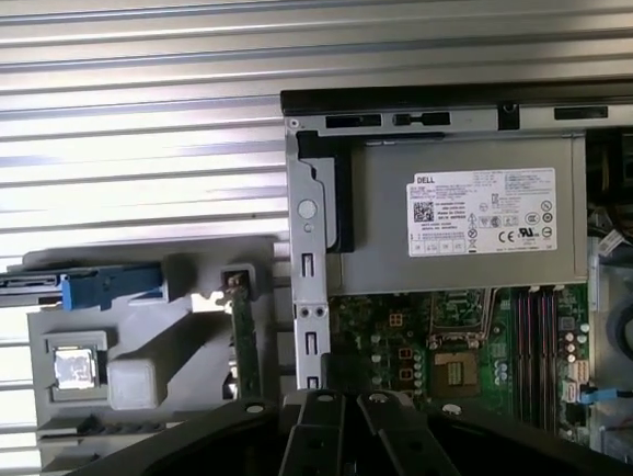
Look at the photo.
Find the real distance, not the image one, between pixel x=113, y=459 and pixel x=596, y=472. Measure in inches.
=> 3.8
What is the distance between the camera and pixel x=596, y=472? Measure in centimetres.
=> 8.3
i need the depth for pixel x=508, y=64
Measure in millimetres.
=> 376
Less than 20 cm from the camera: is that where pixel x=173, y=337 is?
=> No
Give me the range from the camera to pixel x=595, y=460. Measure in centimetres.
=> 8.8
